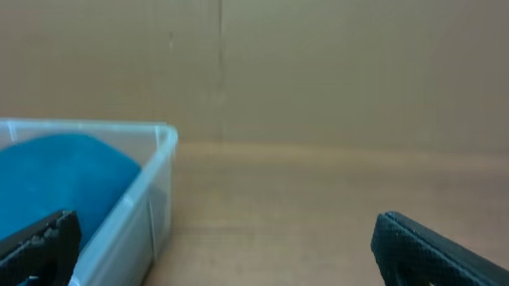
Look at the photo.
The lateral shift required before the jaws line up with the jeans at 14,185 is 196 millimeters left.
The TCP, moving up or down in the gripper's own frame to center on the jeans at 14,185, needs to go 111 millimeters down.
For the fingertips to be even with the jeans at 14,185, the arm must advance 162 millimeters.
